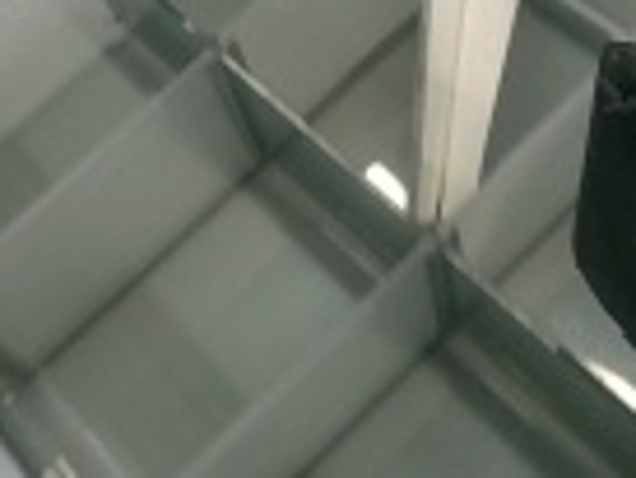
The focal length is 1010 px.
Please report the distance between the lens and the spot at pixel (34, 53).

~201 millimeters

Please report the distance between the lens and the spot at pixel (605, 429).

~158 millimeters

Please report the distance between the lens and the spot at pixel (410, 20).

~204 millimeters

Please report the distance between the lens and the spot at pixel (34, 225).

~160 millimeters

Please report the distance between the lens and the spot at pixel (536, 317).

~179 millimeters

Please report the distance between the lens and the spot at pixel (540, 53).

~198 millimeters

